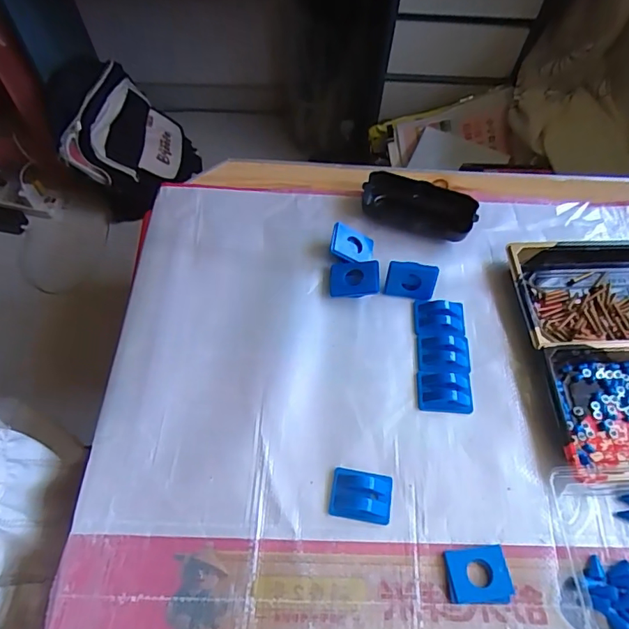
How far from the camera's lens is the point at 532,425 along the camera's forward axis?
1.290ft

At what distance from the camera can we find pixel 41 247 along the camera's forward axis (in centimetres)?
149.5

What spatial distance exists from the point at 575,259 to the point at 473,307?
0.405ft

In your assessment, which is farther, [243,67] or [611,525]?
[243,67]

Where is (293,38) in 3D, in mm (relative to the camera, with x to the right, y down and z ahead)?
(-53, -708, 1248)

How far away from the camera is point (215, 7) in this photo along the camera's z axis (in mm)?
1202

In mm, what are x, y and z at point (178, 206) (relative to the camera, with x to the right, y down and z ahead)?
(-138, -109, 491)

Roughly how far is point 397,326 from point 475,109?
95.5 cm

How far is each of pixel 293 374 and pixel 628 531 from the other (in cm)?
27.7

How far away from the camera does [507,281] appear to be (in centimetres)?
46.5

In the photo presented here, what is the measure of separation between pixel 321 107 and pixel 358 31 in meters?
0.30

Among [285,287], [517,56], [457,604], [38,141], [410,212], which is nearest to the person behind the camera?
[457,604]

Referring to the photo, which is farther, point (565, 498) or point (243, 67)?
point (243, 67)

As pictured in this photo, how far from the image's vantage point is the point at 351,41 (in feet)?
3.85

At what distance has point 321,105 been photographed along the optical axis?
142.0cm

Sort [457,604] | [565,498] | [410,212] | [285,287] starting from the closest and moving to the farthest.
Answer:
[457,604] < [565,498] < [285,287] < [410,212]

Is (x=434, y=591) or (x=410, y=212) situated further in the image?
(x=410, y=212)

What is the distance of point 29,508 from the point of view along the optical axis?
0.39m

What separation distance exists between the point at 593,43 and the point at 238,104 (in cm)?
108.0

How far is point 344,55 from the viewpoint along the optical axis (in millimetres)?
1222

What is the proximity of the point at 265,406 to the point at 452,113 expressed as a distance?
1054mm

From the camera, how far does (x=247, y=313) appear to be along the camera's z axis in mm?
431

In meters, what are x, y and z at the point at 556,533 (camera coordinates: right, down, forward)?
(0.176, 0.160, 0.355)
